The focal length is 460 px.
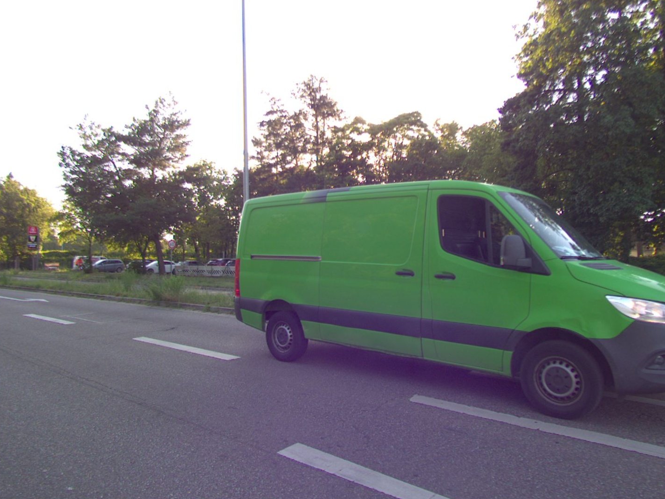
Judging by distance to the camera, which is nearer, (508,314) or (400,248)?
(508,314)

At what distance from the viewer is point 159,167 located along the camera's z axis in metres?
38.2

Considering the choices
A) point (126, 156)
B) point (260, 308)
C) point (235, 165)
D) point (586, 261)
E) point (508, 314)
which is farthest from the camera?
point (235, 165)

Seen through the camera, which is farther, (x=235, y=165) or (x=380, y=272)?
(x=235, y=165)

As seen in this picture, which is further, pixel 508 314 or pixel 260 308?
pixel 260 308

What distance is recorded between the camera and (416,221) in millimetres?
5529

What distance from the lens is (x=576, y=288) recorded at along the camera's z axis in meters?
4.12

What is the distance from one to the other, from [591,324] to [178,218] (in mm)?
35205

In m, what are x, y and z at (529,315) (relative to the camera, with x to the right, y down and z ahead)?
(1.83, 0.60, 4.28)

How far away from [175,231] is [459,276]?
38090mm

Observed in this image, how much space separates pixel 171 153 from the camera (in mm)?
39513

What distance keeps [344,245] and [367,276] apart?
0.55m

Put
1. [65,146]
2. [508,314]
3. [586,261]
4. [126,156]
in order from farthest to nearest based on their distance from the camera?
[126,156], [65,146], [586,261], [508,314]

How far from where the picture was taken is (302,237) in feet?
20.7

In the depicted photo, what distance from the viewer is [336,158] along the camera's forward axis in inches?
1785

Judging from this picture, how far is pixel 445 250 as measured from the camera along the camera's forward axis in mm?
6375

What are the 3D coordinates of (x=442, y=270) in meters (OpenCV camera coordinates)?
(1.17, 0.21, 4.90)

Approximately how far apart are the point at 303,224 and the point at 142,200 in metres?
32.8

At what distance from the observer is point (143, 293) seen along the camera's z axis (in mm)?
17041

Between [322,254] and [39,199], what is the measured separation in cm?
8236

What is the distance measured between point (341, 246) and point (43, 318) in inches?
383

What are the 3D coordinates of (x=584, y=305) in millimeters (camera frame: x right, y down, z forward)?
(2213, 477, 4061)

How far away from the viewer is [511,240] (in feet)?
15.0
